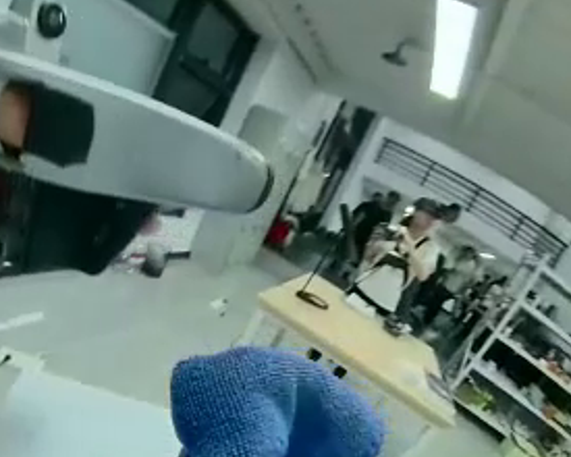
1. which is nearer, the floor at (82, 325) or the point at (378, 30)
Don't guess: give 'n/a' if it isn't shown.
The floor at (82, 325)
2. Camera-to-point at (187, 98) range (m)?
Approx. 2.83 meters
